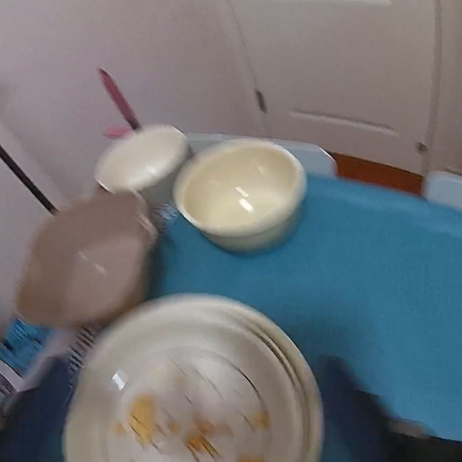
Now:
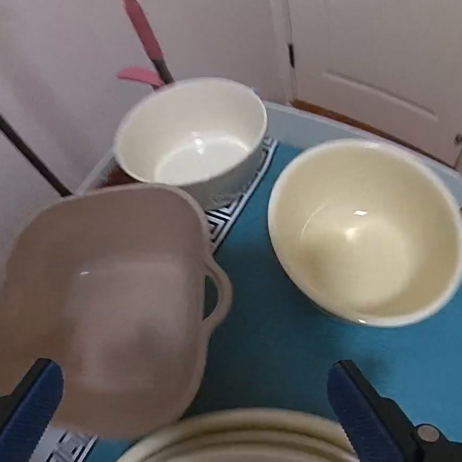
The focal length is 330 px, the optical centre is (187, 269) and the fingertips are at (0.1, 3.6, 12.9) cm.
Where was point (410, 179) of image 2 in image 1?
[272, 159]
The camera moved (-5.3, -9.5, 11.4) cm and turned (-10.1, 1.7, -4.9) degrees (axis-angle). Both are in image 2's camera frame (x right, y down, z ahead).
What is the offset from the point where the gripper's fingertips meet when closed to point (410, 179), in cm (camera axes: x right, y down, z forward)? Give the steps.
Same point in image 1: (272, 159)
Lens distortion: too large to triangulate
Estimated depth: about 16.6 cm
Right of the camera: about 13.9 cm
Down from the camera: about -5.6 cm
Offset = (right, down, depth) - fingertips = (13.9, -5.6, 16.6) - (0.1, 3.6, 12.9) = (13.8, -9.2, 3.7) cm
If I closed now, would that point be between the fingertips? no
